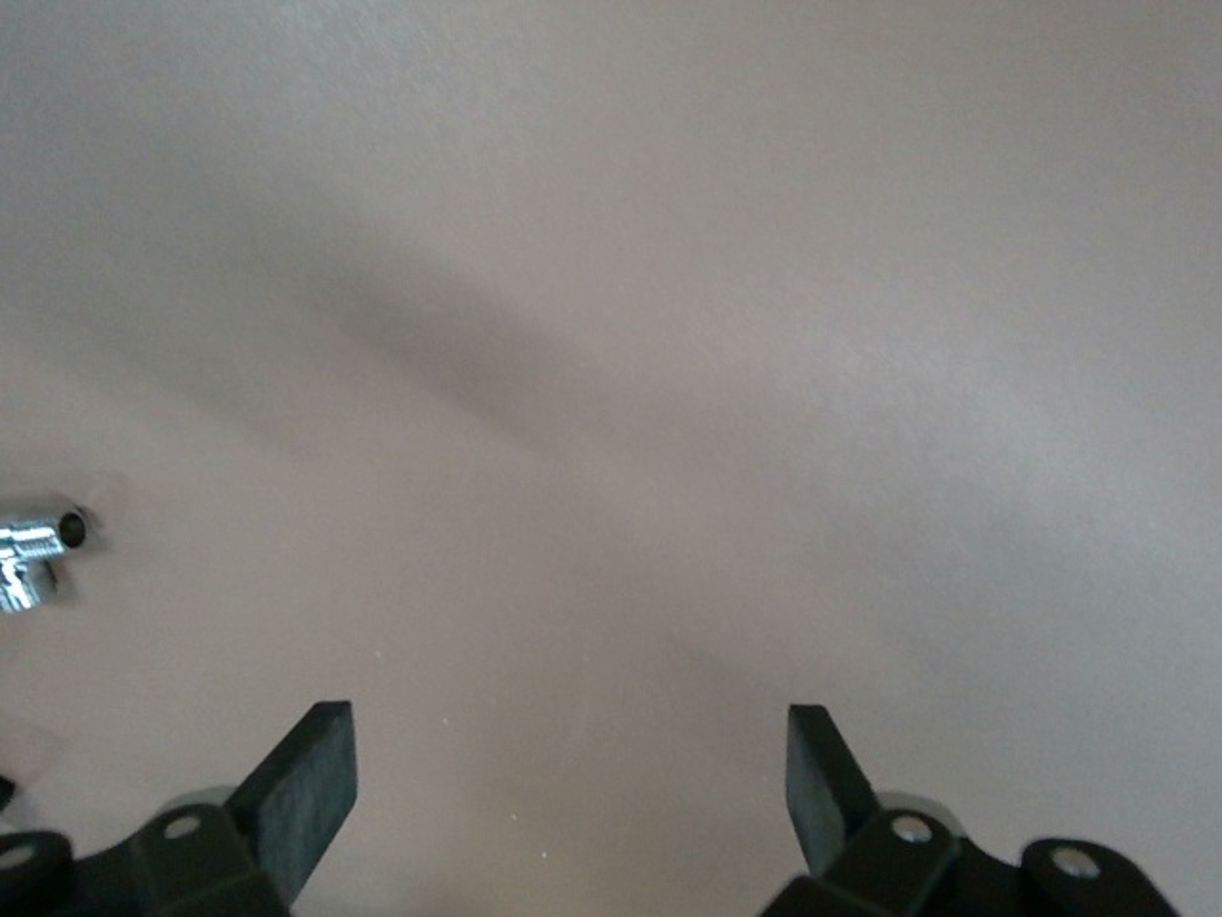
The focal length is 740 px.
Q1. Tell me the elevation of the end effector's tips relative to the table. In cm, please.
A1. I'd estimate 13.8 cm.

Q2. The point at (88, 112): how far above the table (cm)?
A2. It's 0.0 cm up.

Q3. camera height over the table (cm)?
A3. It's 27.6 cm up.

